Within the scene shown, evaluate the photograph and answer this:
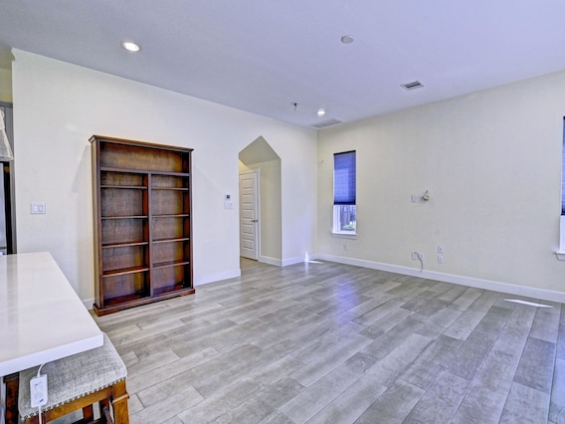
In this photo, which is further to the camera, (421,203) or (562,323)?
(421,203)

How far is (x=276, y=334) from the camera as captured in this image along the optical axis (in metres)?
2.81

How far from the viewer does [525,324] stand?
3049 mm

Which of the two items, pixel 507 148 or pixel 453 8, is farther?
pixel 507 148

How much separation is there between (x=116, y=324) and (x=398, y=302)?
3.29m

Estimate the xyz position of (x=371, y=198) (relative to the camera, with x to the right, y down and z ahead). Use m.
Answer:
(1.68, -0.25, 5.52)

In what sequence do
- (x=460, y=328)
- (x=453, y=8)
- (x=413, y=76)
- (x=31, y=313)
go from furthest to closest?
(x=413, y=76)
(x=460, y=328)
(x=453, y=8)
(x=31, y=313)

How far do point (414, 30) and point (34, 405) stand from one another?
3.62 m

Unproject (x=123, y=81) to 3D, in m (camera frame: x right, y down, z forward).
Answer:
(-2.06, -1.70, 3.73)

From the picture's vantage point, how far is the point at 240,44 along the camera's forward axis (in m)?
2.93

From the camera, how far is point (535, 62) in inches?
133

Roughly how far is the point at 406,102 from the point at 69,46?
14.8 ft

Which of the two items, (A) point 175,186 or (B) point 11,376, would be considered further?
(A) point 175,186

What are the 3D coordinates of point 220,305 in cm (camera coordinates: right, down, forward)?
(-78, 117, 363)

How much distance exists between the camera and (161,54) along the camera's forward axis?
3.12 m

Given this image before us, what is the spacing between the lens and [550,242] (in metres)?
3.75

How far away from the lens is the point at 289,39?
285cm

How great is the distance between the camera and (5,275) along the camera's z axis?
166cm

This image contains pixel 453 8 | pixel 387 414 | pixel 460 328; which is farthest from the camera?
pixel 460 328

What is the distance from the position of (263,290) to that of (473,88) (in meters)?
4.15

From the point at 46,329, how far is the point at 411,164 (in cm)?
516

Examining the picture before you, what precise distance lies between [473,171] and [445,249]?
1.26 meters

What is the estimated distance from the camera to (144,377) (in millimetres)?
2124
